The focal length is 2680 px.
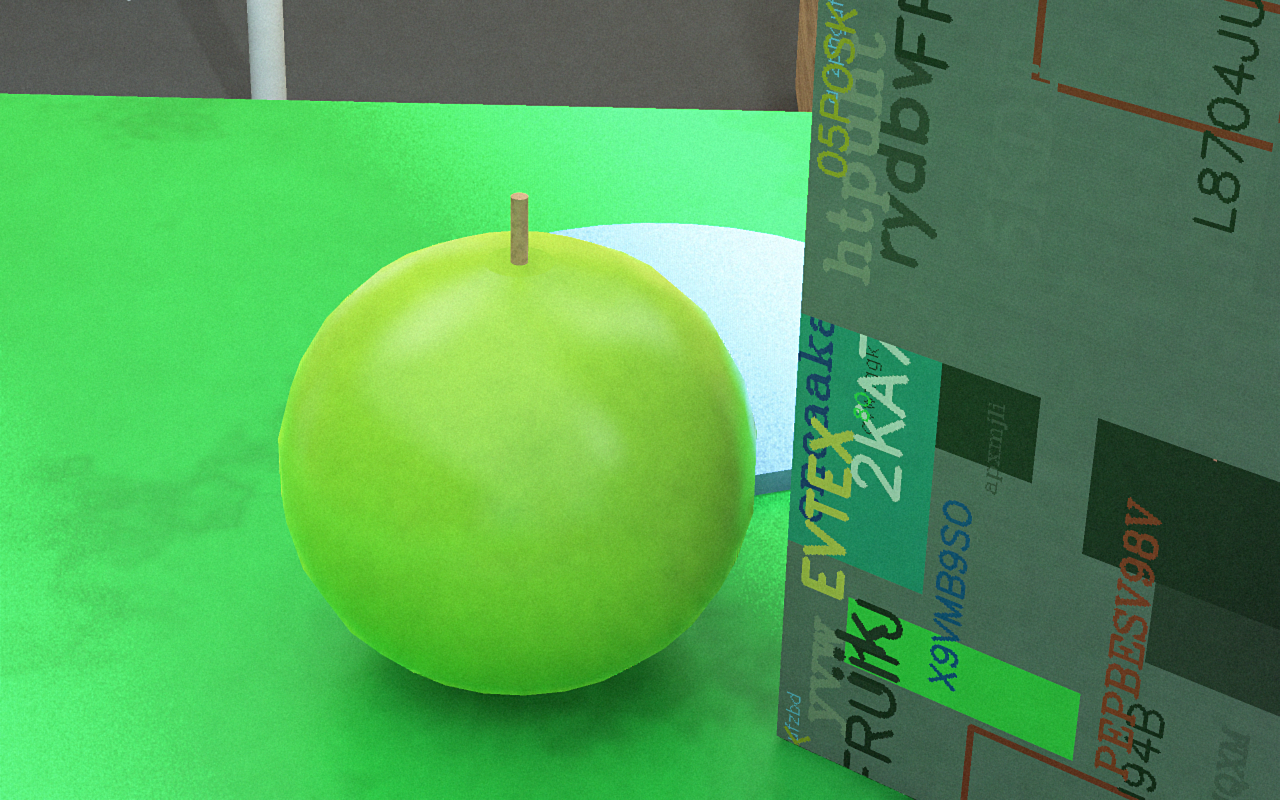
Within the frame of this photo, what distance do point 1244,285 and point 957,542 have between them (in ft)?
0.20

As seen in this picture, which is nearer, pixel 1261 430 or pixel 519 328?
pixel 1261 430

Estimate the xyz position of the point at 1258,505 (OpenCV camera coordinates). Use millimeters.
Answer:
(75, 13, 323)

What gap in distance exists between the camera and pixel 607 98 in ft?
7.44

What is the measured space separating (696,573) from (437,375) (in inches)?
1.84

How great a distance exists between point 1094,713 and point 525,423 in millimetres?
85

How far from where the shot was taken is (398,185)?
0.56 metres

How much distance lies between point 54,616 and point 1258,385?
0.19m

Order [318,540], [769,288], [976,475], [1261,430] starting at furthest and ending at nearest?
[769,288], [318,540], [976,475], [1261,430]

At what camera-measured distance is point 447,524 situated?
1.190ft

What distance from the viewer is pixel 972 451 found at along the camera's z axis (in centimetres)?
34.8

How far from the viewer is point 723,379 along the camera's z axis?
15.03 inches

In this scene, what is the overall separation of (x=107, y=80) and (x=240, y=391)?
6.091ft

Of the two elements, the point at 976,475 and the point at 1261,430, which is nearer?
the point at 1261,430

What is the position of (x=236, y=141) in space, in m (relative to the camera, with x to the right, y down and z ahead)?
(-0.088, -0.056, 0.582)

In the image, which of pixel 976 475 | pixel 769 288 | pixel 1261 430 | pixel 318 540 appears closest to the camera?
pixel 1261 430

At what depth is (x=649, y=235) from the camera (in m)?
0.53

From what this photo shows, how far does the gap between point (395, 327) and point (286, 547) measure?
2.94 inches

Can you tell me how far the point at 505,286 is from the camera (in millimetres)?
374

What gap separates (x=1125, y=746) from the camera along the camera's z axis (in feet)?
1.15

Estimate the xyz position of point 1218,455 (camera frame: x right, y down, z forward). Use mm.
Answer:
(70, 7, 324)

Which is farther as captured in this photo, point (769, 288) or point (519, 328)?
point (769, 288)

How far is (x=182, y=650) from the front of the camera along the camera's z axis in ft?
1.34
